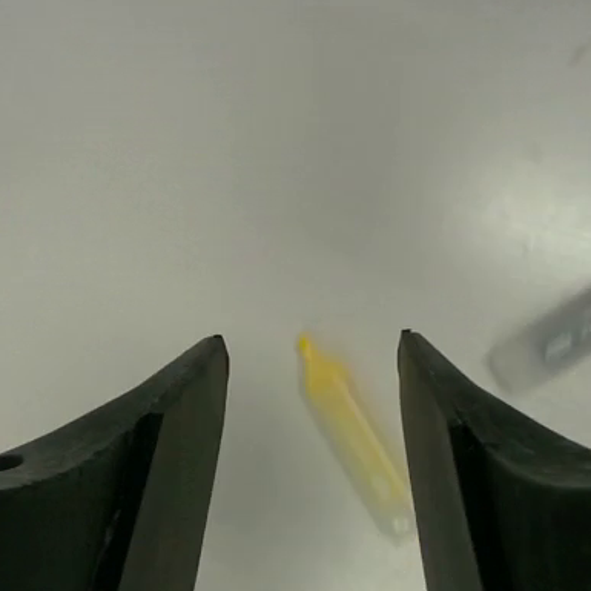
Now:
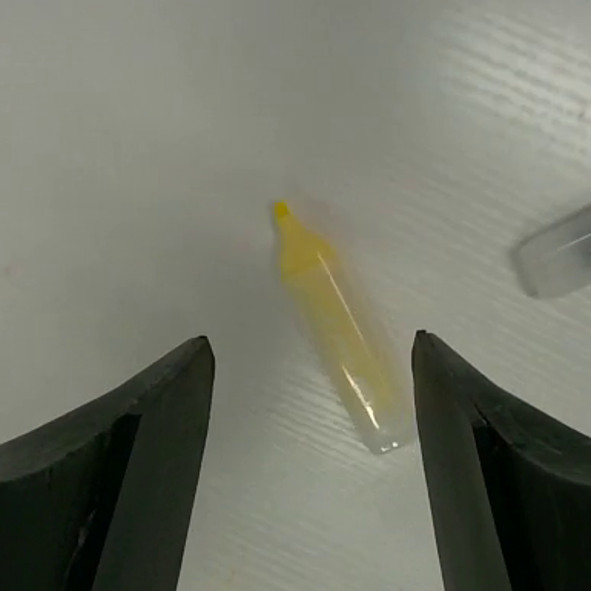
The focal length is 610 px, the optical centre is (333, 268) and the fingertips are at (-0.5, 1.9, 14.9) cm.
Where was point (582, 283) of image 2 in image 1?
[544, 379]
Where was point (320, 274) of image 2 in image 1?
[338, 393]
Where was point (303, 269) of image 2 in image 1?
[324, 389]
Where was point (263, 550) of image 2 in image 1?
out of view
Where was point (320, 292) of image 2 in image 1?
[338, 408]
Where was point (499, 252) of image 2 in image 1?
[476, 359]
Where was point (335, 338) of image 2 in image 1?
[352, 445]
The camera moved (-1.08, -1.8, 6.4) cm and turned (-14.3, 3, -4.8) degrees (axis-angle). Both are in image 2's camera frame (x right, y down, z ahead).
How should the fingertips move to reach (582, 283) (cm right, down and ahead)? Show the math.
Match in image 1: (544, 379)
Lens distortion: small
Without the rotation = (544, 379) rotated by (14.3, -3, 4.8) degrees = (502, 240)
Shift in x = 502 - 582 = -80 px
Pixels from centre = 502 - 333 = 169 px
Depth = (focal length * move right - pixels from centre * move ahead) / shift = (610 * (-1.08) - 169 * 6.4) / (-80) = (-658.8 - 1081.6) / (-80) = -1740.4 / (-80) = 21.8 cm
Right of the camera = (x - centre x) * depth / focal length = (582 - 333) * 21.8 / 610 = 8.9 cm
Down from the camera = (y - centre y) * depth / focal length = (283 - 268) * 21.8 / 610 = 0.5 cm
From the fingertips = (right, down, depth) - fingertips = (8.9, 0.5, 21.8) - (-0.5, 1.9, 14.9) = (9.4, -1.4, 6.9) cm
Between the fingers? no
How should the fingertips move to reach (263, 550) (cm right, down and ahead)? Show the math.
Match in image 1: out of view, so can't triangulate
Estimated depth ~ 25.6 cm
Right of the camera = (x - centre x) * depth / focal length = (263 - 333) * 25.6 / 610 = -2.9 cm
Down from the camera = (y - centre y) * depth / focal length = (550 - 268) * 25.6 / 610 = 11.8 cm
From the fingertips = (right, down, depth) - fingertips = (-2.9, 11.8, 25.6) - (-0.5, 1.9, 14.9) = (-2.4, 9.9, 10.7) cm
Between the fingers? no
